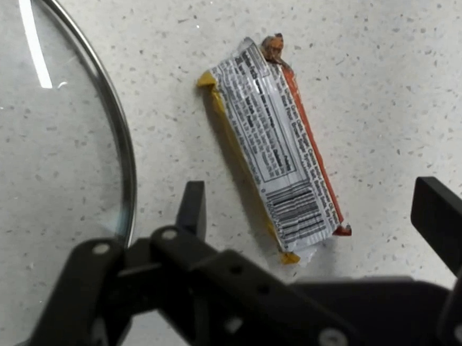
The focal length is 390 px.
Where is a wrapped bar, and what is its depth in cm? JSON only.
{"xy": [276, 150], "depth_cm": 19.4}
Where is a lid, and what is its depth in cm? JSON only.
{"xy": [10, 150], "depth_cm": 21.0}
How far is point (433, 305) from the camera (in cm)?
8.5
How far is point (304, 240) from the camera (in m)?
0.210
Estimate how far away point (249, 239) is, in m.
0.235
